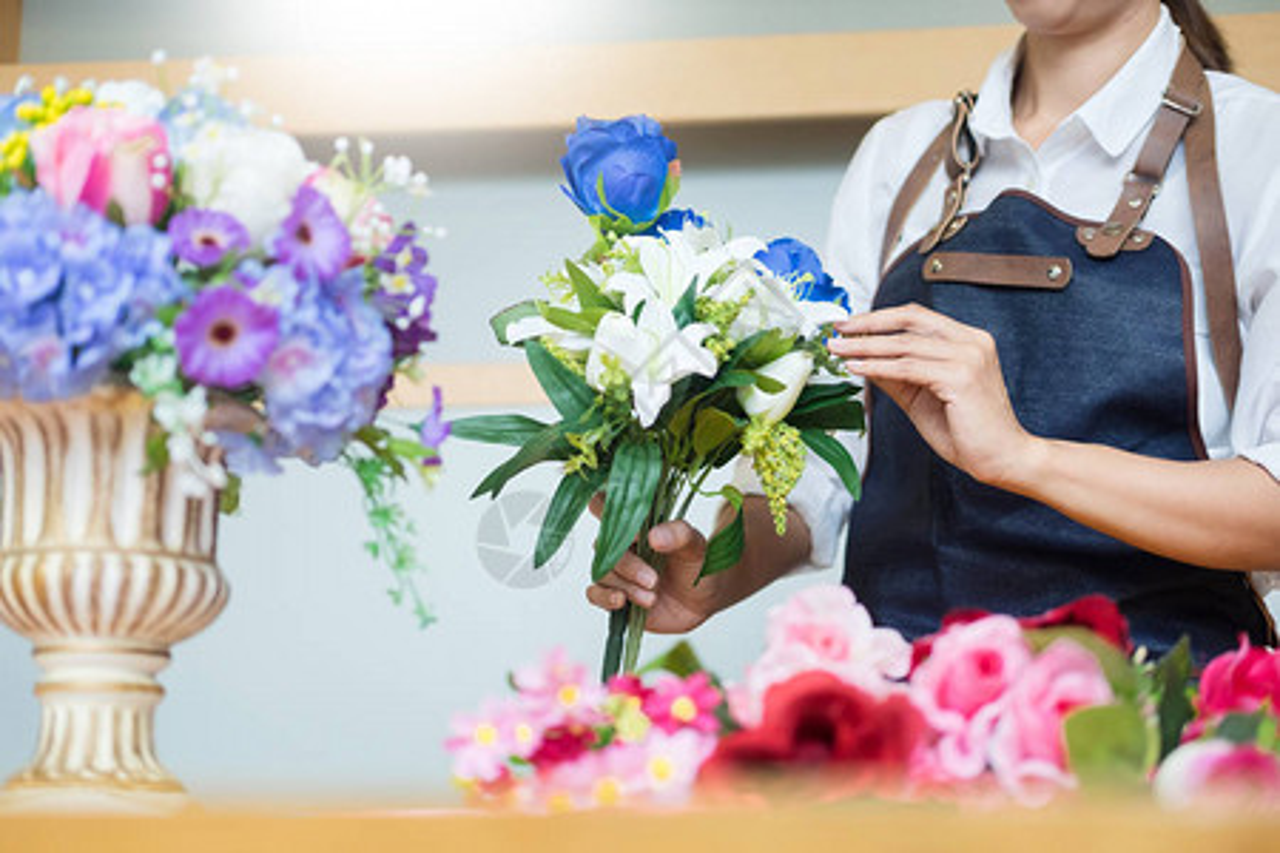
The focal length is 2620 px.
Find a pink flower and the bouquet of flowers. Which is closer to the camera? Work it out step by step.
Pink flower: pixel (820, 649), depth ≈ 157.3 cm
Bouquet of flowers: pixel (669, 362), depth ≈ 191.9 cm
Compare the depths: 157.3 < 191.9
Closer to the camera: pink flower
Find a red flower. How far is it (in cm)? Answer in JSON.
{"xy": [820, 737], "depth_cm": 146.7}
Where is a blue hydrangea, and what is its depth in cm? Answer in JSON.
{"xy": [325, 368], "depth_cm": 161.3}
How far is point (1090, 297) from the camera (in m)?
2.351
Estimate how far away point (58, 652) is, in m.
1.605
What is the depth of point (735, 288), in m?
1.979
